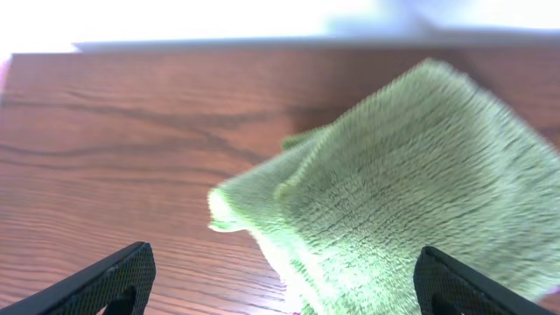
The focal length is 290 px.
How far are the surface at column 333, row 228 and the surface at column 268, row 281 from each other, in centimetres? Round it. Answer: 17 cm
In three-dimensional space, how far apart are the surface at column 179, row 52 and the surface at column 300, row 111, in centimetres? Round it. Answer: 17 cm
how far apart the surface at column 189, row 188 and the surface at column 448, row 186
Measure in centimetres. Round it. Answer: 25 cm
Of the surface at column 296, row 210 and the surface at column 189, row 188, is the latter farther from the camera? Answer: yes
